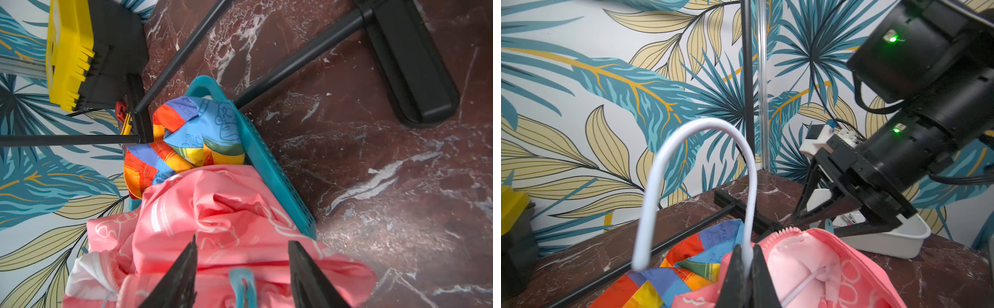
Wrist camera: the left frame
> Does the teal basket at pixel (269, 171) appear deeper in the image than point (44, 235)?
no
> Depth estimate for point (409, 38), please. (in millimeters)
roughly 148 mm
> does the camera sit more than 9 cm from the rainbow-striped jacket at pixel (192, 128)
yes
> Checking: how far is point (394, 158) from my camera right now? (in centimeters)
roughly 18.7 cm
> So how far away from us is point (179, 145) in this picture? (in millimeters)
roughly 197 mm
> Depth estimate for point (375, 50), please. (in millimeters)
roughly 174 mm
